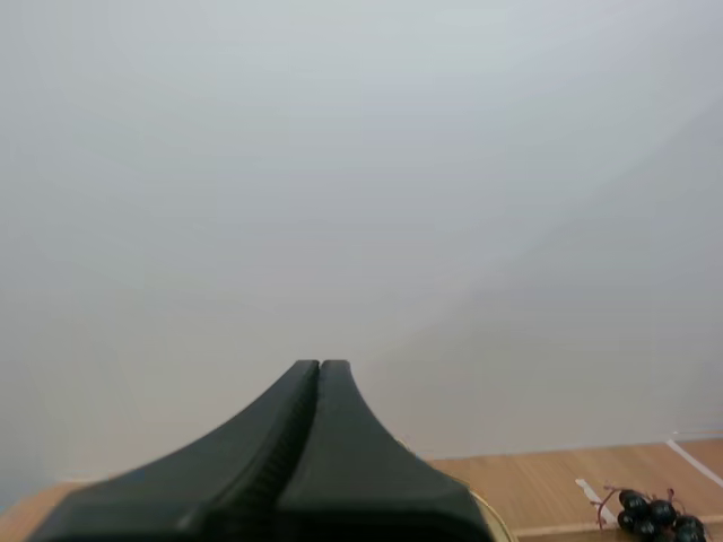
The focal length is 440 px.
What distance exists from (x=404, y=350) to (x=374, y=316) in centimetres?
5.8

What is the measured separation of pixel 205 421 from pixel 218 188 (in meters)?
0.282

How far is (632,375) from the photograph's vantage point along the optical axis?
568mm

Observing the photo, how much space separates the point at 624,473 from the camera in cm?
53.6

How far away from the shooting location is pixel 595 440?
585 mm

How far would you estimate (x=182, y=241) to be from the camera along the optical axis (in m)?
0.476

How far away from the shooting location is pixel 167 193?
46.1cm

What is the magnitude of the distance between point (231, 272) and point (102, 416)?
0.239 m

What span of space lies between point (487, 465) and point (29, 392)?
1.822ft

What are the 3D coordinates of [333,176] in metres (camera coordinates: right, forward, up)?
(-0.038, 0.472, 0.100)

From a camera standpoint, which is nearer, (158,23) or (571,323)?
(158,23)

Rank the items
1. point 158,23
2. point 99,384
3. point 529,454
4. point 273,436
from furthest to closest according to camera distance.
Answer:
1. point 529,454
2. point 99,384
3. point 158,23
4. point 273,436

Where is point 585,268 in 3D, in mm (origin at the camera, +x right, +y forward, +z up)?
(260, 526, 2)

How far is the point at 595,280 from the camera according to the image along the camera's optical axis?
0.531 metres

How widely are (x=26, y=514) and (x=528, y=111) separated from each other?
71.2 centimetres

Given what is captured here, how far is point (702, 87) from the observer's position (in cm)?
48.5

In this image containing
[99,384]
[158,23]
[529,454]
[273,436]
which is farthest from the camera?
[529,454]

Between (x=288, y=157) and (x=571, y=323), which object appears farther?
(x=571, y=323)

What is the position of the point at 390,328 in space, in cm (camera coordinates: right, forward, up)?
(2.5, 52.3, -6.9)

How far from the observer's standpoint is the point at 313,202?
478mm

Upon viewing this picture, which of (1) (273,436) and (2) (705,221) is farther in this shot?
(2) (705,221)

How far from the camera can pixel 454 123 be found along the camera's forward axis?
18.44 inches

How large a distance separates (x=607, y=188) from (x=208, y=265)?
1.514 feet
